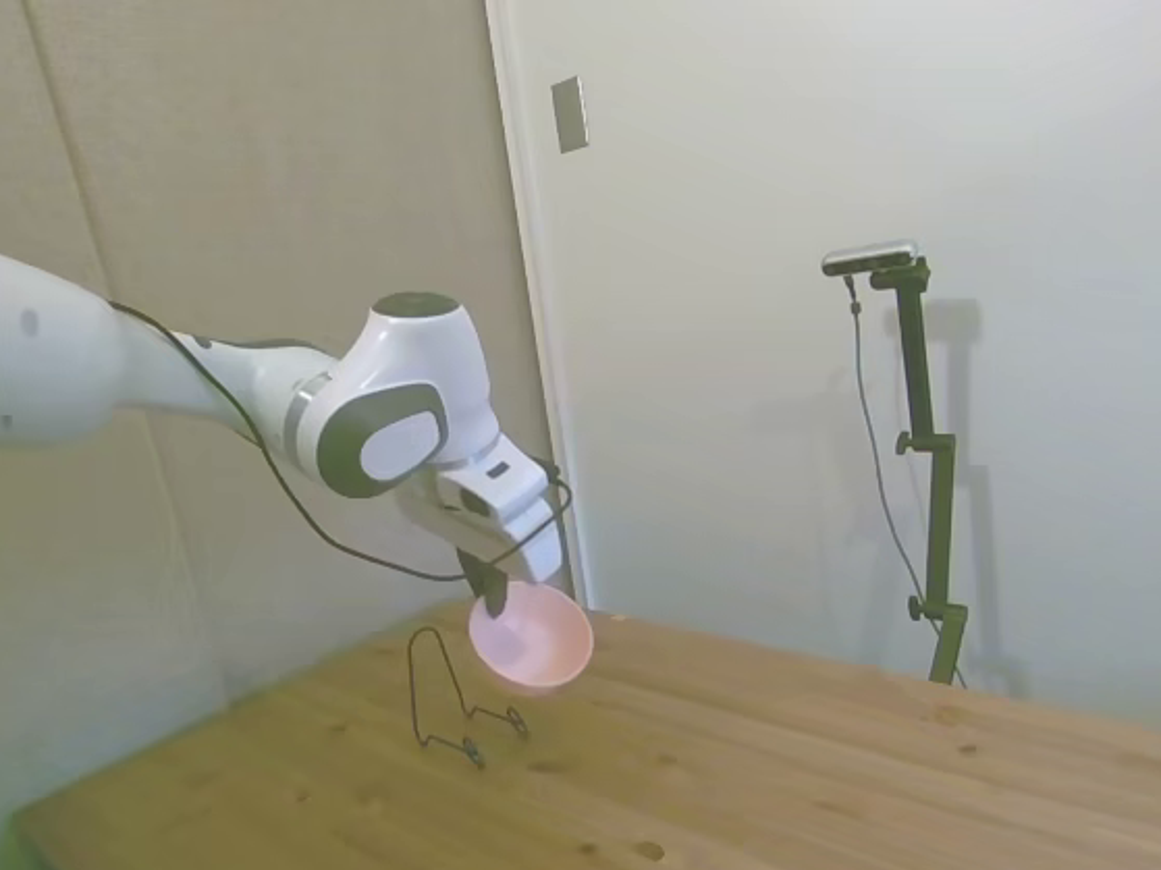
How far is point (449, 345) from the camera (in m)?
0.64
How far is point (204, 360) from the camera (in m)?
0.61
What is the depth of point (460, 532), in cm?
77.8
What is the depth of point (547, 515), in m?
0.72
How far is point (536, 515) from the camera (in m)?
0.71
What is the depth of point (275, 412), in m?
0.63
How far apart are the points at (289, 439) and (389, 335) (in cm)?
10.9
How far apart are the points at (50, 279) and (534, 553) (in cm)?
39.7
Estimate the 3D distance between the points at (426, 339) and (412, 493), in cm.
21.8
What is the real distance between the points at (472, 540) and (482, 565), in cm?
4.0
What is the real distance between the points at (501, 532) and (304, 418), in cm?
20.2
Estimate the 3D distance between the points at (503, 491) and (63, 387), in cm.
32.8
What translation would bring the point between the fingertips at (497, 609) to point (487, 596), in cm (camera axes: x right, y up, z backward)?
-0.7, 1.6, 2.6
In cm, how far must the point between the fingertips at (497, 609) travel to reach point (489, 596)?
3.4
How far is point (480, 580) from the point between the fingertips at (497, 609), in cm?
5.2
